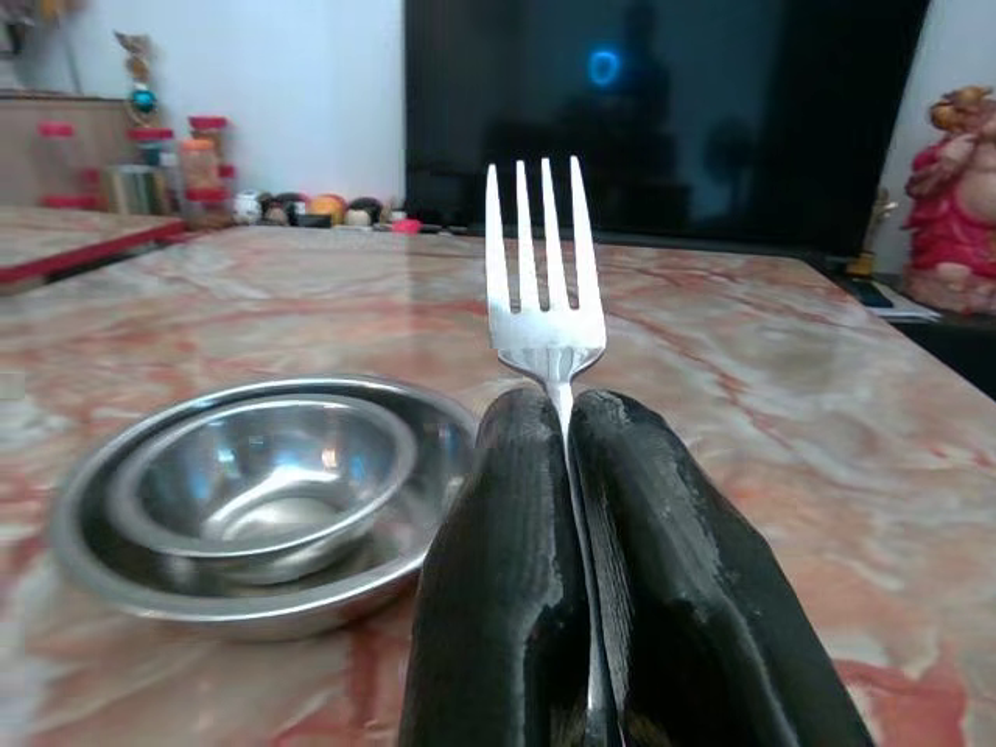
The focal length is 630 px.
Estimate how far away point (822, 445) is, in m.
0.386
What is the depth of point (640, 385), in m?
0.457
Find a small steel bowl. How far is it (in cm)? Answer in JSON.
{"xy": [260, 489], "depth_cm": 28.7}
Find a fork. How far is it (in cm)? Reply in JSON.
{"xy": [554, 343], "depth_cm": 12.1}
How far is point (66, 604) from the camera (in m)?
0.247
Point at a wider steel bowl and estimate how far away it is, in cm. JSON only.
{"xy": [147, 584], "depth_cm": 21.1}
